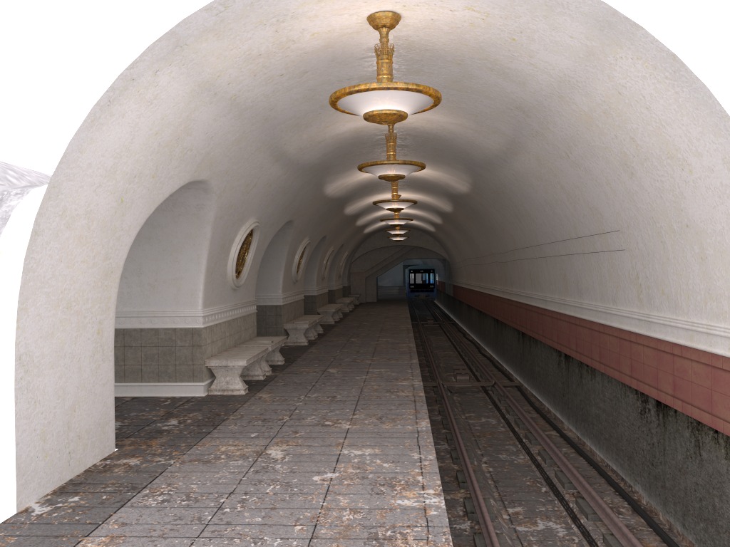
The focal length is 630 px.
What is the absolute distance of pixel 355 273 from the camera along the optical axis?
35.1m

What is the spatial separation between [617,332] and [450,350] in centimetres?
1459

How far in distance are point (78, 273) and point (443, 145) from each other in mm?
7021

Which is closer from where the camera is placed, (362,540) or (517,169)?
(362,540)

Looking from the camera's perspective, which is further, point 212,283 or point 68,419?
point 212,283

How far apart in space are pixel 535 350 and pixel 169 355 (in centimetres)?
796

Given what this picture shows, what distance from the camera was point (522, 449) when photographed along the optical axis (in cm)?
999

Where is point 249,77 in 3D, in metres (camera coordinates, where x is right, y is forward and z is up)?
(-1.12, 6.13, 1.90)

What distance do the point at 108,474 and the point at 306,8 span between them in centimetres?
432

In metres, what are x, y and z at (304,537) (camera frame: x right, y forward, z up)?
(-0.39, 4.14, -1.73)

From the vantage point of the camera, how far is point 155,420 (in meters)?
7.52

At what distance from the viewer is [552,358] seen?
12088 mm

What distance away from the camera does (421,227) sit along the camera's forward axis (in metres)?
30.4

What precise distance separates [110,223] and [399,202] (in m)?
8.63

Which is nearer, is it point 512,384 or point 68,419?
point 68,419

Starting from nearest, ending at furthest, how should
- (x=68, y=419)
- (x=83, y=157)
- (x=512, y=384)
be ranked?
(x=83, y=157), (x=68, y=419), (x=512, y=384)

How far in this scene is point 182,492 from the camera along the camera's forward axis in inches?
198

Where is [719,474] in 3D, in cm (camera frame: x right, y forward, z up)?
(321, 573, -182)

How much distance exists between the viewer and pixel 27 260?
184 inches

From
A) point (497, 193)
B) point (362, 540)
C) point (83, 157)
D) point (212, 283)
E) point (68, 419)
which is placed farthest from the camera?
point (497, 193)

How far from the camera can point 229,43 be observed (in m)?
5.28

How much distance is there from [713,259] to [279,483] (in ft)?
13.6

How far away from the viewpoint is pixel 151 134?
18.5 ft
